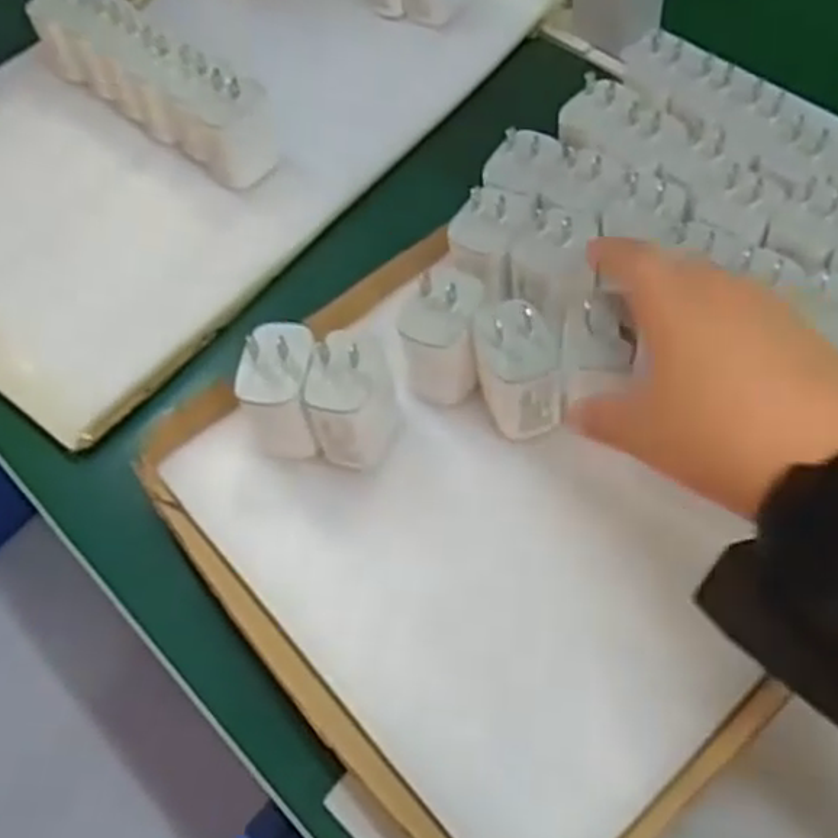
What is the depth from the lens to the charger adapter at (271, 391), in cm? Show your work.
Edge pixels: (273, 322), (278, 457)
Actual size parallel to the image plane ≈ 5.9 cm
Size in the image = √((278 - 273)² + (457 - 322)²) = 135 px
Focal length ≈ 950 px
Distance from the camera = focal length × actual size / size in the image = 950 × 5.9 / 135 = 41.5 cm
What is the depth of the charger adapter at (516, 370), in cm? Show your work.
Edge pixels: (511, 298), (529, 440)
Actual size parallel to the image plane ≈ 6.1 cm
Size in the image = √((529 - 511)² + (440 - 298)²) = 143 px
Distance from the camera = focal length × actual size / size in the image = 950 × 6.1 / 143 = 40.5 cm
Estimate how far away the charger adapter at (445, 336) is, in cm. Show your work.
Edge pixels: (446, 265), (436, 406)
Actual size parallel to the image plane ≈ 6.3 cm
Size in the image = √((446 - 436)² + (406 - 265)²) = 141 px
Distance from the camera = focal length × actual size / size in the image = 950 × 6.3 / 141 = 42.4 cm
